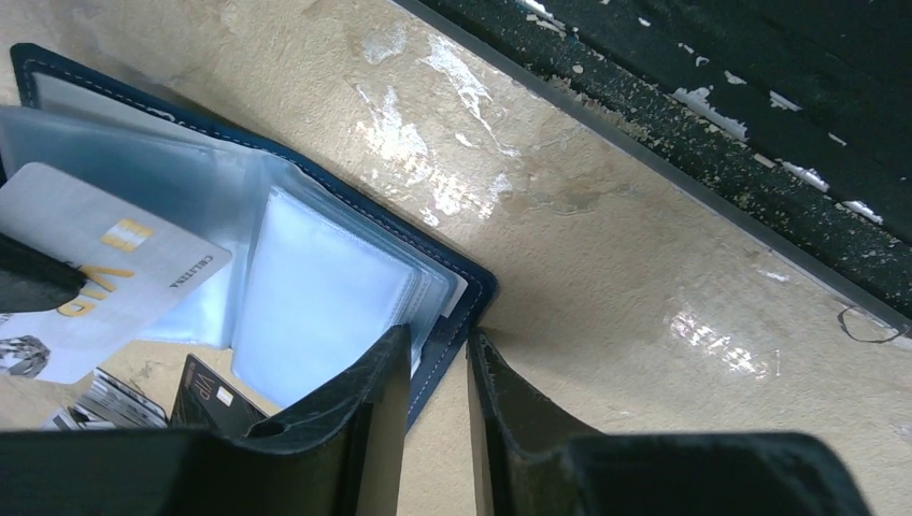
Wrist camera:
Closer to the jaws, the black card or is it the card holder seen at (65, 88)?
(A) the card holder
(B) the black card
=> A
